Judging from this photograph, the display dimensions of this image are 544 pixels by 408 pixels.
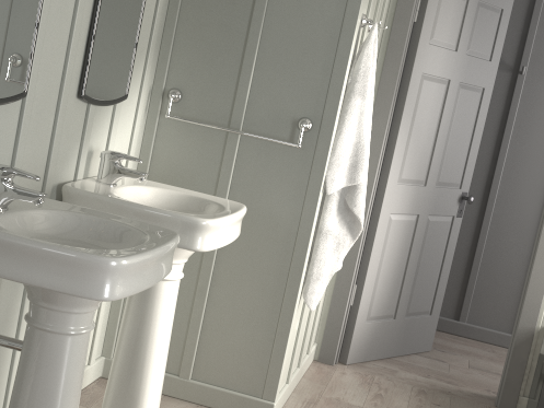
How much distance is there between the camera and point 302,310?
416 cm

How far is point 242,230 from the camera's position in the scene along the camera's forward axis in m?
3.90

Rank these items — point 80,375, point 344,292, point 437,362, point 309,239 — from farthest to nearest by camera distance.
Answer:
point 437,362
point 344,292
point 309,239
point 80,375

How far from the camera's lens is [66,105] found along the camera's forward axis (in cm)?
311

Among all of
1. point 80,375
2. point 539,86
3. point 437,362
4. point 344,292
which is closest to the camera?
point 80,375

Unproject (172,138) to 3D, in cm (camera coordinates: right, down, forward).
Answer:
(-40, -27, 393)

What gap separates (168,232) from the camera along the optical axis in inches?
110

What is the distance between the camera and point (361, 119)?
386 centimetres

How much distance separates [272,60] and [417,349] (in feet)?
7.54

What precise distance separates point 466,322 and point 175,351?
2.63 metres

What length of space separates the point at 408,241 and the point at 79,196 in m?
2.37

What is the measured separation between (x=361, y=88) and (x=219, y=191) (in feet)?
2.31

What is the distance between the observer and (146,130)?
393cm

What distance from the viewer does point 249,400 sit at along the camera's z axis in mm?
3953

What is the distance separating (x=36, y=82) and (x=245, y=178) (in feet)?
3.92

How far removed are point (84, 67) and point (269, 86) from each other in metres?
0.88

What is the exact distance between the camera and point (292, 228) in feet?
12.7

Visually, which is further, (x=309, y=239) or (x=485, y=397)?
(x=485, y=397)

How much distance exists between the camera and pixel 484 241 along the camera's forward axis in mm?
5985

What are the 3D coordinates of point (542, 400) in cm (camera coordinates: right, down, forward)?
(118, 86, 421)

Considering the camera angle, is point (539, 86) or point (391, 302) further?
point (539, 86)

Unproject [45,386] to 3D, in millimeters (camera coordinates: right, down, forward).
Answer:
(-601, 484, 2586)

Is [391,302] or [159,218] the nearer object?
[159,218]
